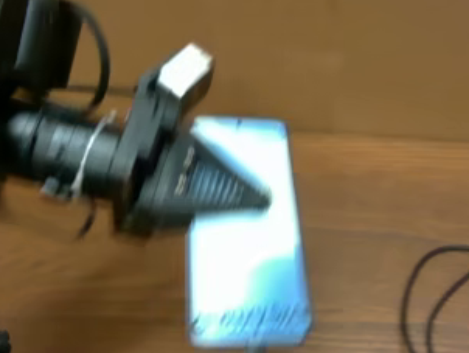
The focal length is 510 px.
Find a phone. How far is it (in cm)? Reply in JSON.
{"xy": [249, 293], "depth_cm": 30.1}
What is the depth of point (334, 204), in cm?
58.7
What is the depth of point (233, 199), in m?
0.31
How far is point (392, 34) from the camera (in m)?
0.56
